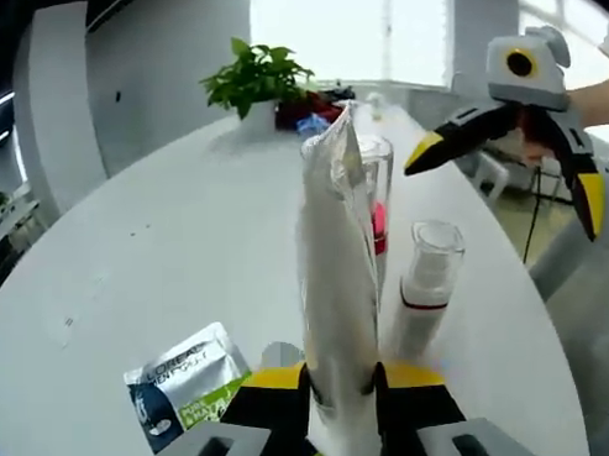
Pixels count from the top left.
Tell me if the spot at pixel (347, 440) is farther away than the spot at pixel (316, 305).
Yes.
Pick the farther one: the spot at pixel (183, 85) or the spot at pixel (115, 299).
spot at pixel (183, 85)
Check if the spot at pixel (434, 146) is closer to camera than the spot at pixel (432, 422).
No.
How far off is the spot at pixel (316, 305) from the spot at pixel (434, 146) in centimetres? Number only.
18.7
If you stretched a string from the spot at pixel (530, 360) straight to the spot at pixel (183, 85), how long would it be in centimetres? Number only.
282.5
